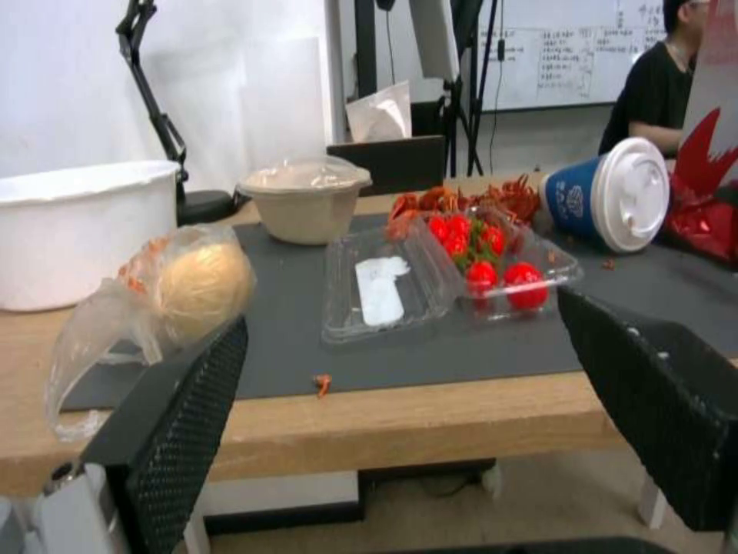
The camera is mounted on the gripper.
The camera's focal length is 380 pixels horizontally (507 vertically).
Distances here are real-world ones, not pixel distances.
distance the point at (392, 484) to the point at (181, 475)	121.1 centimetres
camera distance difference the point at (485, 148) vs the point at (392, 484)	165.2 centimetres
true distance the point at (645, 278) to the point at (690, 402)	34.2 centimetres
